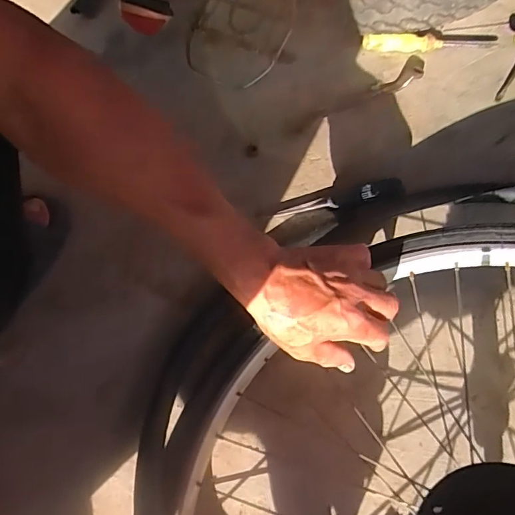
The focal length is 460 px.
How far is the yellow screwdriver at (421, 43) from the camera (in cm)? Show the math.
Edges: (361, 43), (498, 41)
Actual span across the view: about 21.4 cm
Span in pixels = sqrt((498 - 361)^2 + (43 - 41)^2) = 137 px
Depth = focal length * actual span / span in pixels = 460 * 21.4 / 137 = 71.9 cm
